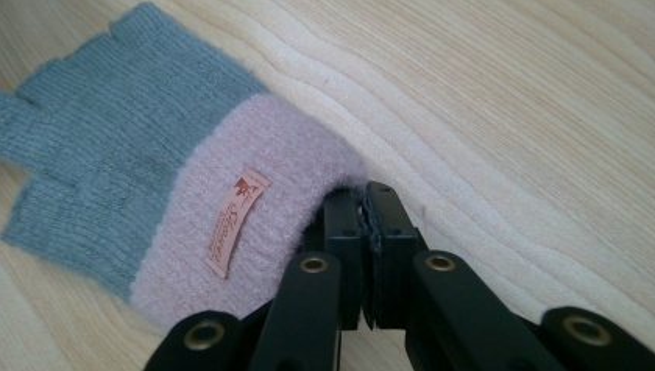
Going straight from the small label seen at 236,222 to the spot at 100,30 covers 157 mm.
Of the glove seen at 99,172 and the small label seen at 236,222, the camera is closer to the small label.
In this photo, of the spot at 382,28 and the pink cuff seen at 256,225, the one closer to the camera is the pink cuff seen at 256,225.
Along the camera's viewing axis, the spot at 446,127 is 152 mm out.
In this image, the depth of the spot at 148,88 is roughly 143 mm.
